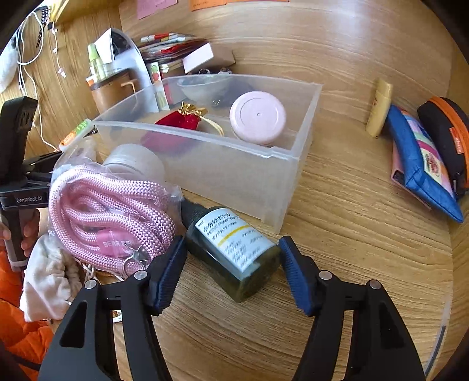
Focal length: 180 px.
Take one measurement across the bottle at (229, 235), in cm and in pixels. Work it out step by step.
Real size ≈ 3.5 cm
Opposite edges: (204, 262), (244, 221)
Size in the image = √((244 - 204)² + (262 - 221)²) = 57 px
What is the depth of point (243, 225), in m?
0.106
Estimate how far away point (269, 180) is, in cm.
10.3
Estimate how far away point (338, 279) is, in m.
0.067
